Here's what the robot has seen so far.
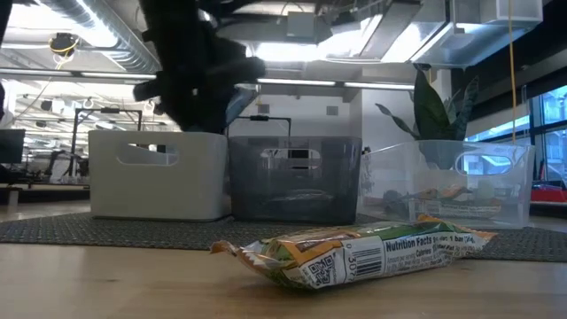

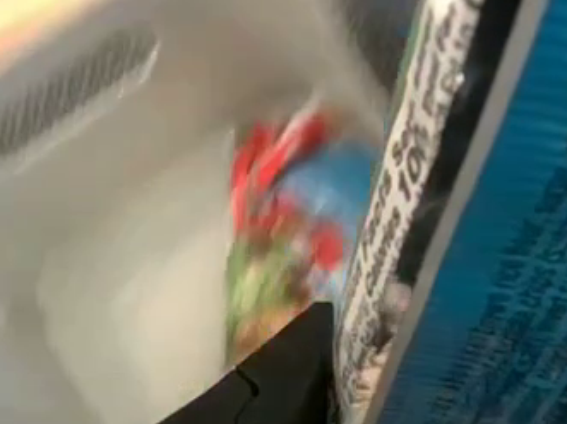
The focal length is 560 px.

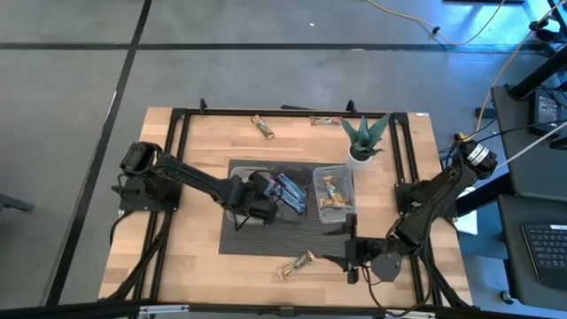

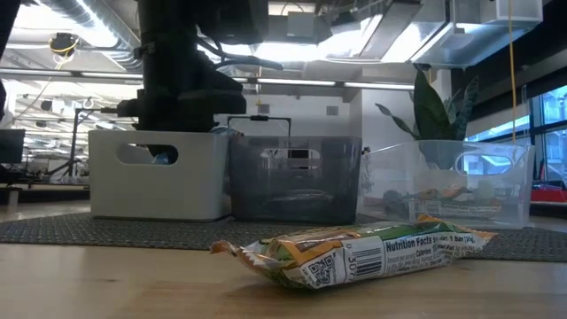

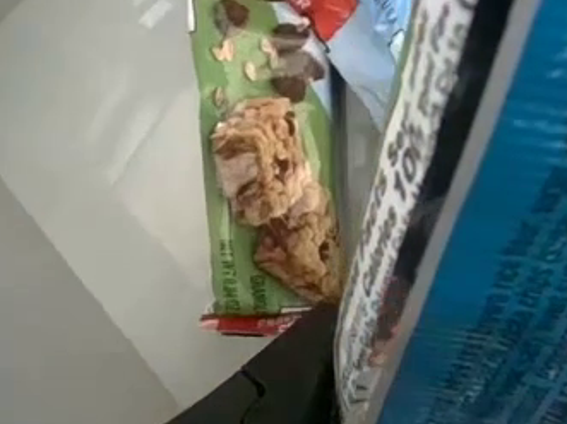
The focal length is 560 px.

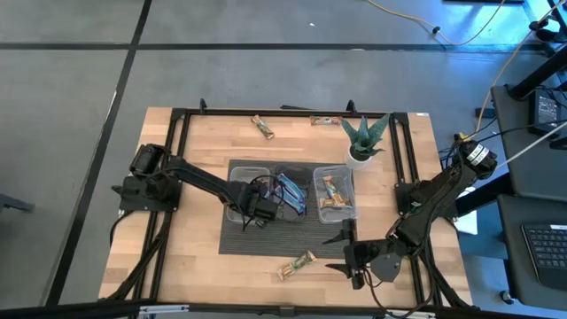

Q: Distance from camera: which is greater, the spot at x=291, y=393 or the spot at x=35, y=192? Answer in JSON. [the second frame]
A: {"estimate": "spot at x=35, y=192"}
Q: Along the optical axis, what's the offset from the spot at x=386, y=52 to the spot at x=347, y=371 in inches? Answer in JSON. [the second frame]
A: {"estimate_in": -5.0}
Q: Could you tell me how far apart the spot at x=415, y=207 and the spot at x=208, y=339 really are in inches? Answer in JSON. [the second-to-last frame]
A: {"estimate_in": 4.3}
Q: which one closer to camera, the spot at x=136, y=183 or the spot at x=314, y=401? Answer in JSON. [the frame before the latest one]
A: {"estimate": "spot at x=314, y=401"}
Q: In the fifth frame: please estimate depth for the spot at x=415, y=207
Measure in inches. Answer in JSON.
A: {"estimate_in": 1.9}
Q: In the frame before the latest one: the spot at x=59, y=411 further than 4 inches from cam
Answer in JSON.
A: {"estimate": true}
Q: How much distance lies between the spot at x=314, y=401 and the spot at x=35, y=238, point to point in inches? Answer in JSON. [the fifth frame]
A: {"estimate_in": 4.5}
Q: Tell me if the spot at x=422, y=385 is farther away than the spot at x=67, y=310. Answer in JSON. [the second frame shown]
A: {"estimate": false}
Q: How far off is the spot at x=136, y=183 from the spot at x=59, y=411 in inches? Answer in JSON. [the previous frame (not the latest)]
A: {"estimate_in": 2.3}
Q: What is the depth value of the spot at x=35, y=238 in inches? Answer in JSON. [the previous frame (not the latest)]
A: {"estimate_in": 6.2}
